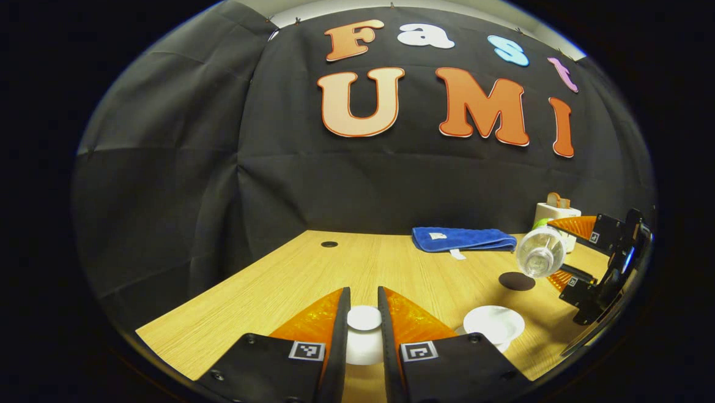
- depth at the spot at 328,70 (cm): 60.6
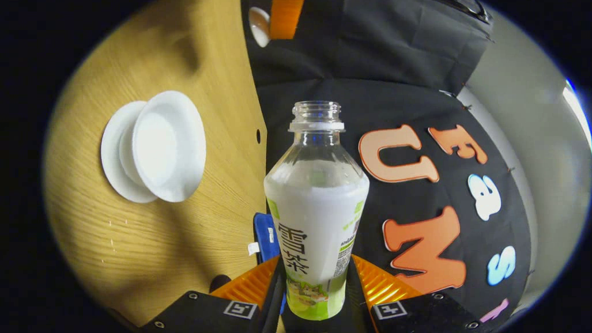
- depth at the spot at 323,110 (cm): 9.0
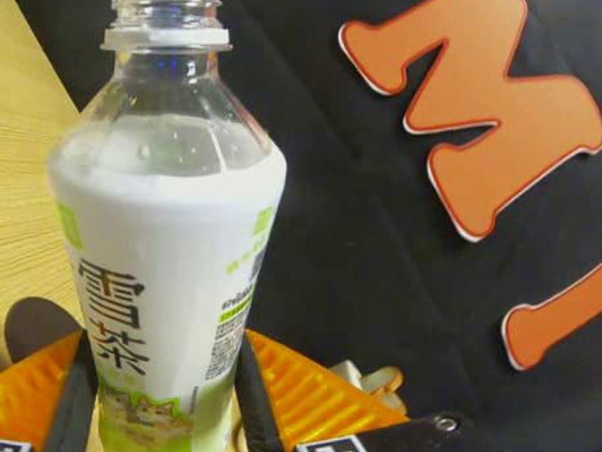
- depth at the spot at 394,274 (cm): 57.2
